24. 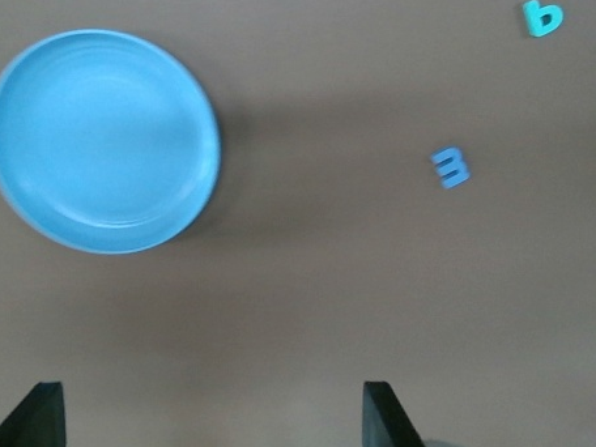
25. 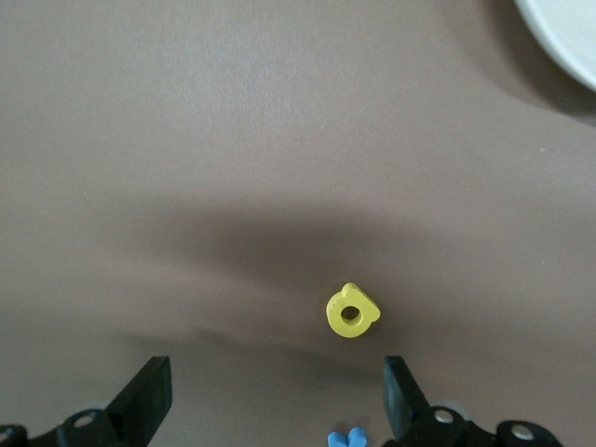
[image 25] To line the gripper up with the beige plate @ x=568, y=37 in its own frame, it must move 0.150 m up.
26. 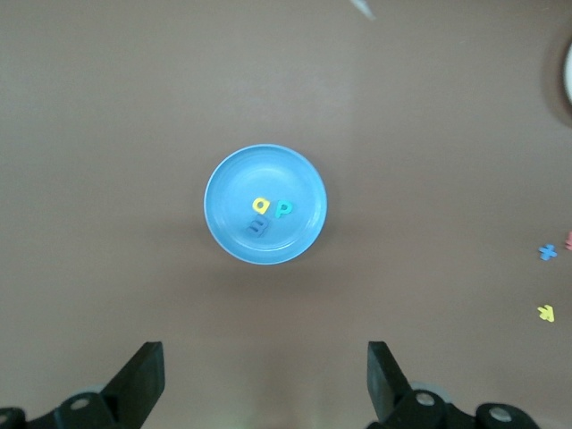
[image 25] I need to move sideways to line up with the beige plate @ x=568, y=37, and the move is 0.135 m right.
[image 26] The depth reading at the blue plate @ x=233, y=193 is 0.575 m.
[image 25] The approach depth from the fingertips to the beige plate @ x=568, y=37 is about 0.016 m.
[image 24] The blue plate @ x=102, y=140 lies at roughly 0.451 m from the camera.
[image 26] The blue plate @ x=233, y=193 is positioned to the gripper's left.
